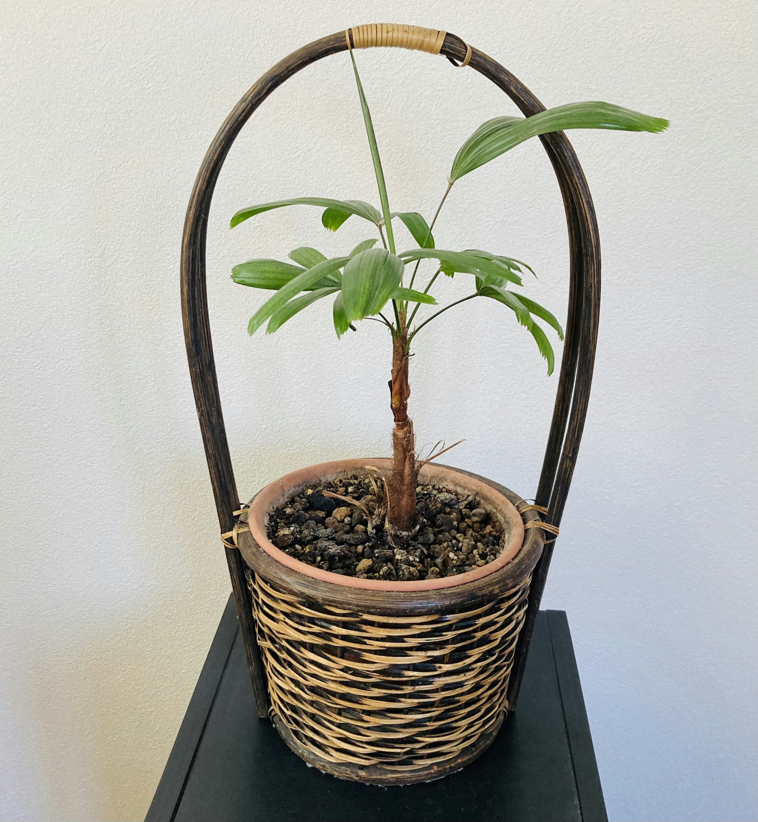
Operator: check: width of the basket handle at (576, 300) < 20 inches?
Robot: Yes.
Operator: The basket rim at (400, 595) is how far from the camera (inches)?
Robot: ~26.4 inches.
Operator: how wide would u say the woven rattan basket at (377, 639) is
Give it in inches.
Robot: ~9.2 inches.
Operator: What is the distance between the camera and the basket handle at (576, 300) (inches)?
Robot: ~28.2 inches.
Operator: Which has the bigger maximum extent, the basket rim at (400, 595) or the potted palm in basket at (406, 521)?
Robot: The potted palm in basket.
